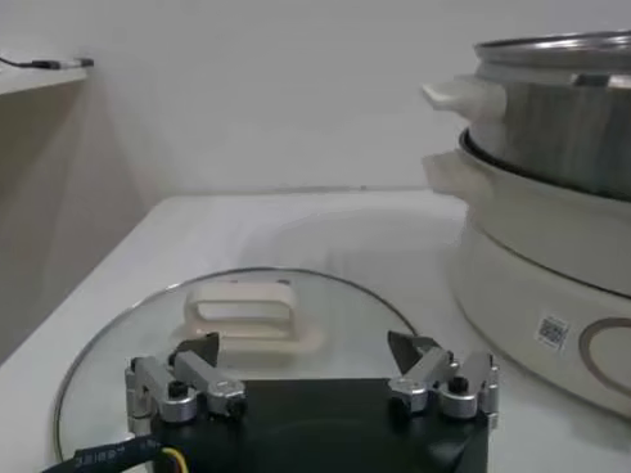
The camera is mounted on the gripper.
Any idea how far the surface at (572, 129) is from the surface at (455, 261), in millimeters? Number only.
208
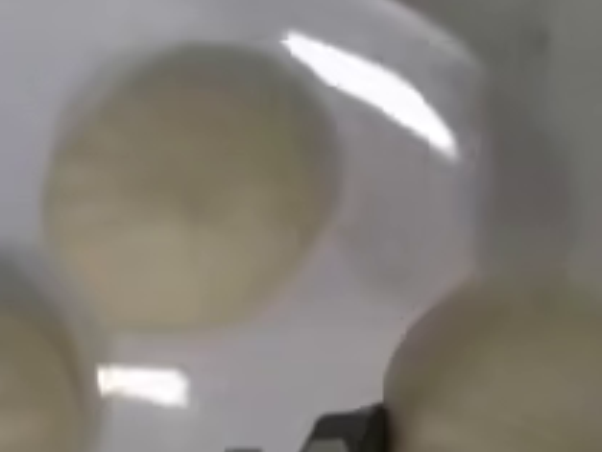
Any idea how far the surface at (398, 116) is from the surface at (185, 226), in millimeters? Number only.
86
